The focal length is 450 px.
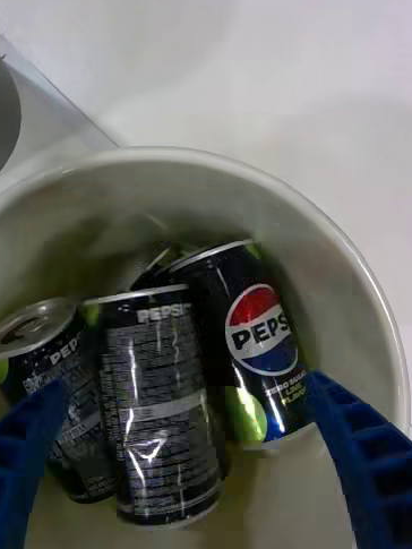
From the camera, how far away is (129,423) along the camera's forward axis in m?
0.20

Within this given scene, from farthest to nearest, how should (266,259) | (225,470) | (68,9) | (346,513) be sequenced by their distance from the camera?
(68,9) > (266,259) > (225,470) > (346,513)

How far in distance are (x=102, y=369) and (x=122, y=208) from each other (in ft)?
0.28

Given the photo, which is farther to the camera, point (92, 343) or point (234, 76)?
point (234, 76)

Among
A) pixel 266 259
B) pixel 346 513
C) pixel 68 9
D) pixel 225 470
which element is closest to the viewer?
pixel 346 513

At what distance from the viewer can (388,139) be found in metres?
0.42

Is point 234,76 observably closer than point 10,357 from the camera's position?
No

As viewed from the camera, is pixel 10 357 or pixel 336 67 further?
pixel 336 67

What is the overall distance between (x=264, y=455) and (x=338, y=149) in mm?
288

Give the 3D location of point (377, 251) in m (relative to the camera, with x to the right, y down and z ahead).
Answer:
(0.159, -0.021, 0.420)

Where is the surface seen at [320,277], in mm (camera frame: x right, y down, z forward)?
(55, 2, 219)

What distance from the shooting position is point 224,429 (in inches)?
9.68

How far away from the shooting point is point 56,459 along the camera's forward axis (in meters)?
0.23

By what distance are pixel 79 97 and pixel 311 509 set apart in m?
0.38

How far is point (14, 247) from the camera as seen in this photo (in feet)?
0.69

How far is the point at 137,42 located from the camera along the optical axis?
0.41m

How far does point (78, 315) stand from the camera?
0.22 meters

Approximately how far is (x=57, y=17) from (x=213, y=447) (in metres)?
0.40

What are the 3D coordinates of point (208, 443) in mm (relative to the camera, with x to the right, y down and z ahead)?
(1, 81, 217)

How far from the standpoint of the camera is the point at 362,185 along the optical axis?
0.42 meters

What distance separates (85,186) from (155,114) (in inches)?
9.40

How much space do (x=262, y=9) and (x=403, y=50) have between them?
141mm

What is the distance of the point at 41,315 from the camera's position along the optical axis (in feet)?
0.75
